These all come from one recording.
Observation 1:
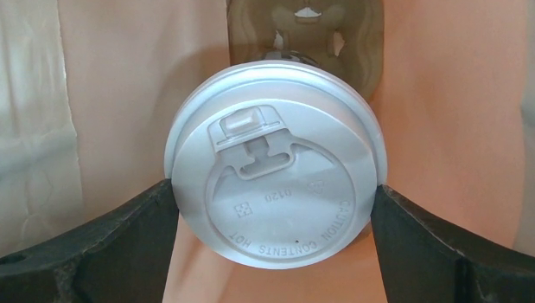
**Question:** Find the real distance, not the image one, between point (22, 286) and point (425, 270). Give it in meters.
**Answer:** 0.085 metres

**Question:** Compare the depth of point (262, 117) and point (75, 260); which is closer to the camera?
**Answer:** Point (75, 260)

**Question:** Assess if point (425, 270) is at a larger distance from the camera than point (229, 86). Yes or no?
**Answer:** No

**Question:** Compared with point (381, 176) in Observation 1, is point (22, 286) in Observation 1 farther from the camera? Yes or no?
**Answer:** No

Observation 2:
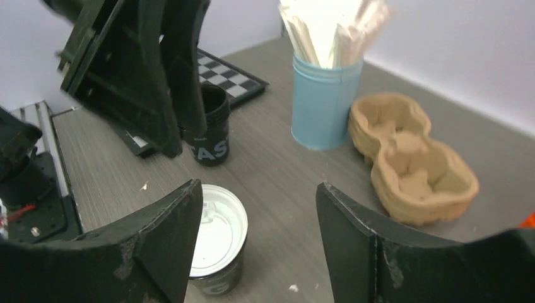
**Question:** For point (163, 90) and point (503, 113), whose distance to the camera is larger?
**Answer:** Point (503, 113)

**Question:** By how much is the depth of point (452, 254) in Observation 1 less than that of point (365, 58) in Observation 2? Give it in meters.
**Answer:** 0.665 metres

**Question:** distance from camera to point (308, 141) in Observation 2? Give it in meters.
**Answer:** 0.483 metres

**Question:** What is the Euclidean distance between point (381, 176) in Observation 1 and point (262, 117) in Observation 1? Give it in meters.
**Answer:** 0.050 metres

